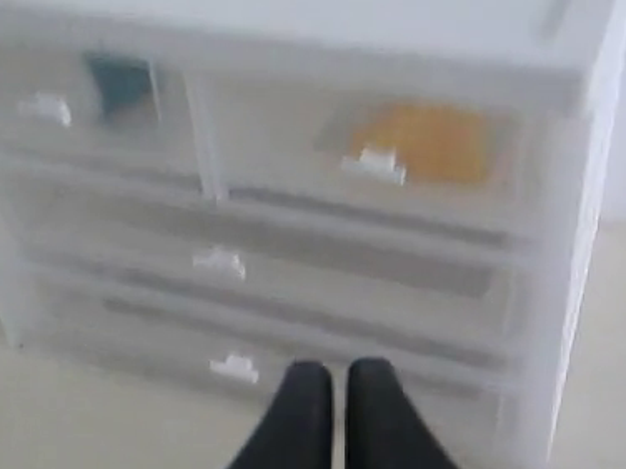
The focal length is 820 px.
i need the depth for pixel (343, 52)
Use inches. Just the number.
13.0
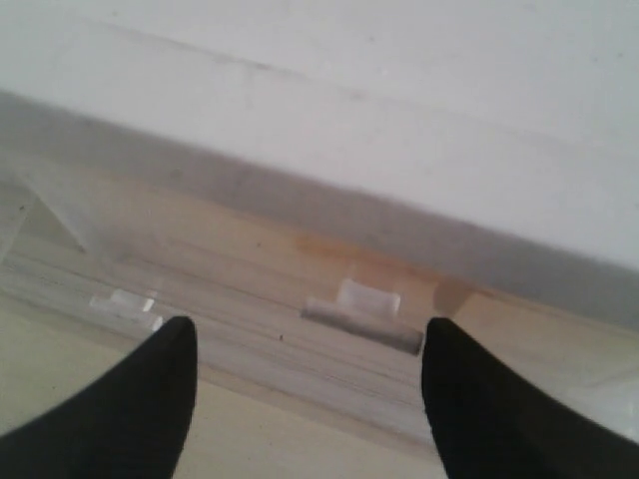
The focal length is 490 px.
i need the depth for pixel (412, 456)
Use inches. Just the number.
10.6
